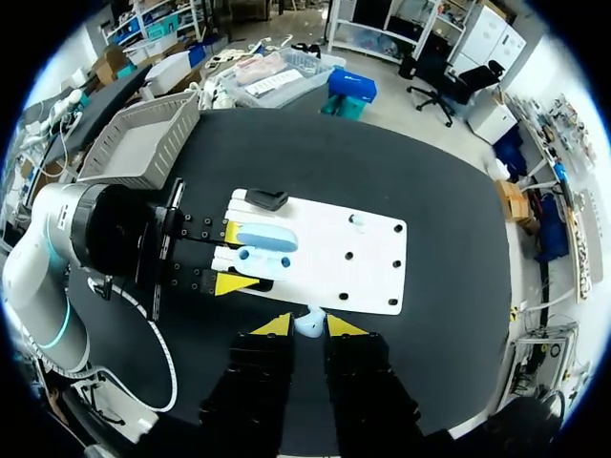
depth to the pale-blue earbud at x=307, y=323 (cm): 8.8
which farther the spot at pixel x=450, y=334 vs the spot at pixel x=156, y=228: spot at pixel x=450, y=334
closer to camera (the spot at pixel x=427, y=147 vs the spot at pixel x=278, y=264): spot at pixel x=278, y=264
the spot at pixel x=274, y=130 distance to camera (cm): 37.2
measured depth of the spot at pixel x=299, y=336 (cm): 26.9
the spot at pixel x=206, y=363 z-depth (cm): 24.3
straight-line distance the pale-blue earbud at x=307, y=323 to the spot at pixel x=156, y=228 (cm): 15.2
